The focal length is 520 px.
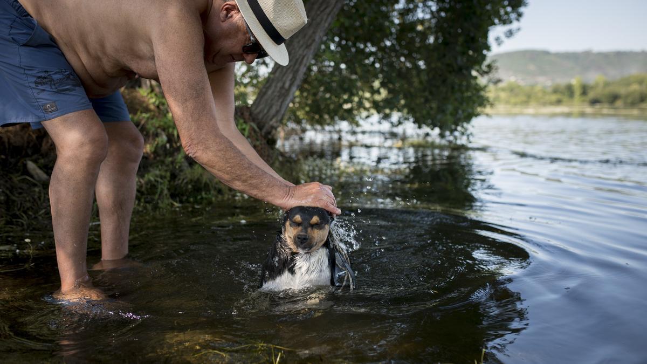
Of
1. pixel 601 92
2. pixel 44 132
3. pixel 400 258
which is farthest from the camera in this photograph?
pixel 601 92

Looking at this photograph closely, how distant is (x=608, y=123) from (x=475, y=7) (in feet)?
44.1

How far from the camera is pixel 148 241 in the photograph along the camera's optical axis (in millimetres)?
4855

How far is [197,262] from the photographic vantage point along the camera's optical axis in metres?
4.31

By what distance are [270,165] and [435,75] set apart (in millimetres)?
4746

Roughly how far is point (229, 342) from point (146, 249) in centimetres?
214

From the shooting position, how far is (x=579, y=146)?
43.0ft

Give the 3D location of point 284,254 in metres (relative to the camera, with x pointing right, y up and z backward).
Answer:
(-0.28, -0.52, -3.70)

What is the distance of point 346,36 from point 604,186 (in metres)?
5.16

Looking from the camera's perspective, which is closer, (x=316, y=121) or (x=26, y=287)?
(x=26, y=287)

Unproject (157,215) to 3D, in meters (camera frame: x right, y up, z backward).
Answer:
(-1.90, -0.39, -5.91)

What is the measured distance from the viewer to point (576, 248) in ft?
15.3

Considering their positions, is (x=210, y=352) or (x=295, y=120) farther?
(x=295, y=120)

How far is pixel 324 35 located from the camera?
7.95 metres

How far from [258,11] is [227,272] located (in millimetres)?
2091

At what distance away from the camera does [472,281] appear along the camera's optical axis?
12.6 ft

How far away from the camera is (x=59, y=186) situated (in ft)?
10.7

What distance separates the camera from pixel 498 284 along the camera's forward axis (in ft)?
12.2

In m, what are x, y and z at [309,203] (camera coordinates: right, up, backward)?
(-0.09, -0.13, -3.27)

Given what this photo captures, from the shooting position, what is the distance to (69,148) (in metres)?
3.19

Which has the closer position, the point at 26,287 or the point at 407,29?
the point at 26,287

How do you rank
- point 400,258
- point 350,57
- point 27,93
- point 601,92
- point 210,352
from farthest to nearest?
point 601,92
point 350,57
point 400,258
point 27,93
point 210,352

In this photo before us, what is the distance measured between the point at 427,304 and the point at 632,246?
8.32 feet
